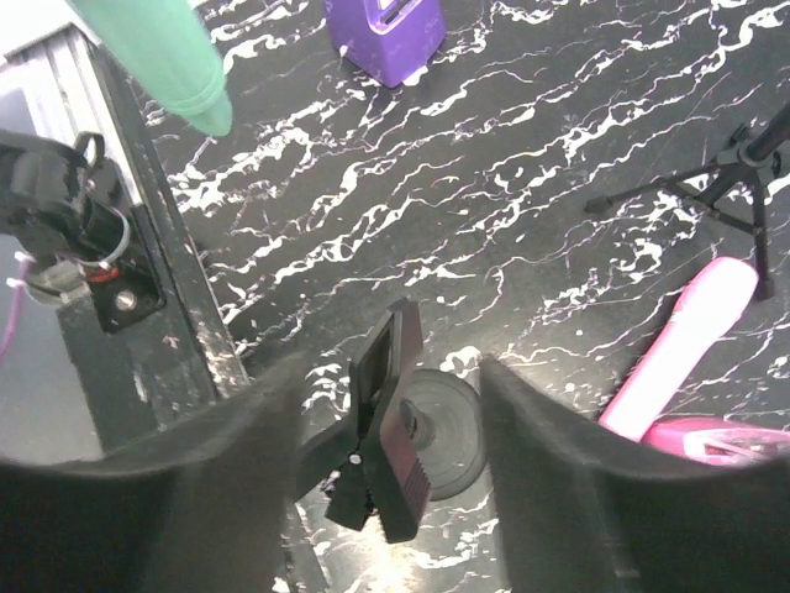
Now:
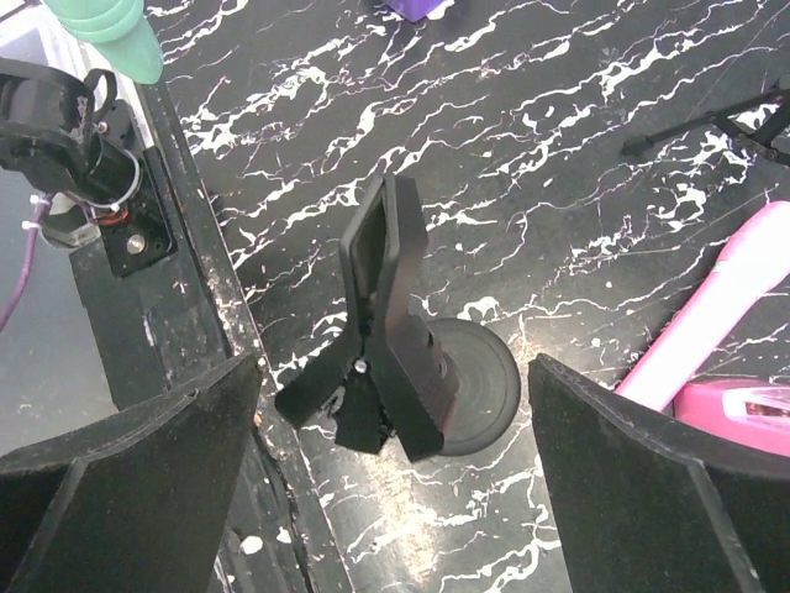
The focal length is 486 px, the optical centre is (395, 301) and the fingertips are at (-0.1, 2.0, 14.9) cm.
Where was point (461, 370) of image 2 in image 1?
[438, 422]
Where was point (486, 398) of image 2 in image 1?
[460, 451]
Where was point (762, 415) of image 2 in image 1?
[719, 456]
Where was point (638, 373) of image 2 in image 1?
[609, 415]
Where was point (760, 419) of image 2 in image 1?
[718, 459]
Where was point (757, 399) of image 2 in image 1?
[715, 442]
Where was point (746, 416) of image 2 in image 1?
[705, 457]
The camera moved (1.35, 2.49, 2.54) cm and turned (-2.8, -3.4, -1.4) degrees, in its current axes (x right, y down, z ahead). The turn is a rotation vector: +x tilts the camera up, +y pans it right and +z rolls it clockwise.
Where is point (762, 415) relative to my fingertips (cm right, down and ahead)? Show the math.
In image 1: (719, 456)
Lens distortion: small
With the camera's turn undone = (719, 456) rotated by (2.8, 3.4, 1.4) degrees = (753, 445)
Shift in y = 445 − 415 = 30 px
Pixels from centre = 445 − 301 = 144 px
Depth = (focal length × move down − pixels from centre × move ahead) ÷ shift = (486 × 2.49 − 144 × 2.54) ÷ 30 = (1210.14 − 365.76) ÷ 30 = 844.38 ÷ 30 = 28.1 cm
Right of the camera ≈ 21.5 cm
Down from the camera ≈ 6.7 cm
Offset = (right, down, depth) − fingertips = (21.5, 6.7, 28.1) − (-0.1, 2.0, 14.9) = (21.6, 4.7, 13.2) cm
If I closed now, would that point be between the fingertips? no
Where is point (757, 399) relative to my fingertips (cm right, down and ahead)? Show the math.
In image 1: (715, 442)
Lens distortion: small
With the camera's turn undone = (715, 442) rotated by (2.8, 3.4, 1.4) degrees = (750, 430)
Shift in y = 430 − 399 = 31 px
Pixels from centre = 430 − 301 = 129 px
Depth = (focal length × move down − pixels from centre × move ahead) ÷ shift = (486 × 2.49 − 129 × 2.54) ÷ 31 = (1210.14 − 327.66) ÷ 31 = 882.48 ÷ 31 = 28.5 cm
Right of the camera ≈ 21.6 cm
Down from the camera ≈ 5.8 cm
Offset = (right, down, depth) − fingertips = (21.6, 5.8, 28.5) − (-0.1, 2.0, 14.9) = (21.7, 3.8, 13.6) cm
If I closed now, would that point be between the fingertips? no
